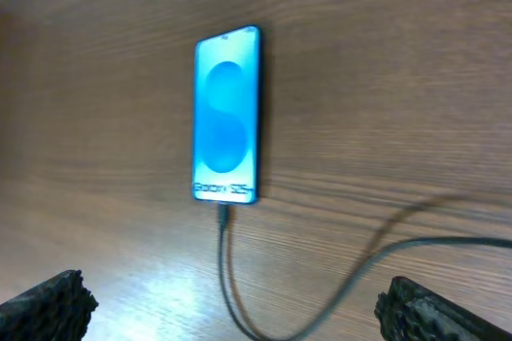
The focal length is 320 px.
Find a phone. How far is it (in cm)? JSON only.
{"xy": [226, 97], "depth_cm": 29.3}
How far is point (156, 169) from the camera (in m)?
0.36
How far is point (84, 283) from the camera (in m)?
0.44
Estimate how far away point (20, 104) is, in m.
0.57
